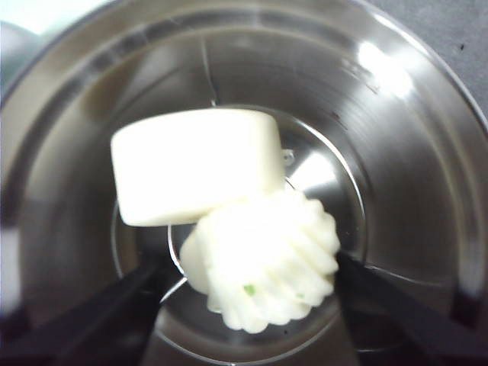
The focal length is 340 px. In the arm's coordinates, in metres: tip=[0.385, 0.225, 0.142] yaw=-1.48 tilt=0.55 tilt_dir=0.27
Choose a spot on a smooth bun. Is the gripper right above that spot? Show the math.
Smooth bun: pixel (194, 164)
Going straight down, the gripper lands at: (252, 264)
Gap right in the image ≈ -0.016 m
Gap up in the image ≈ 0.032 m
Image right, in the arm's axes = (cos(yaw), sin(yaw)) = (cos(-1.48), sin(-1.48)) = (0.091, -0.996)
Image up, in the arm's axes = (-sin(yaw), cos(yaw)) = (0.996, 0.091)
Move = gap right × image right + gap up × image up = -0.016 × (0.091, -0.996) + 0.032 × (0.996, 0.091) = (0.030, 0.019) m
New position = tip + move = (0.385, 0.225) + (0.030, 0.019) = (0.415, 0.244) m
Distance to move = √(0.030² + 0.019²) = 0.036 m
Lined up (within 0.02 m)? 0.036 ≥ 0.02, so no
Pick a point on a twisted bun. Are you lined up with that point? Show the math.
Twisted bun: pixel (262, 259)
Going straight down, the gripper lands at: (252, 264)
Gap right in the image ≈ 0.005 m
Gap up in the image ≈ 0.004 m
Image right, in the arm's axes = (cos(yaw), sin(yaw)) = (cos(-1.48), sin(-1.48)) = (0.091, -0.996)
Image up, in the arm's axes = (-sin(yaw), cos(yaw)) = (0.996, 0.091)
Move = gap right × image right + gap up × image up = 0.005 × (0.091, -0.996) + 0.004 × (0.996, 0.091) = (0.004, -0.005) m
New position = tip + move = (0.385, 0.225) + (0.004, -0.005) = (0.389, 0.220) m
Distance to move = √(0.004² + (-0.005)²) = 0.006 m
Lined up (within 0.02 m)? 0.006 < 0.02, so yes
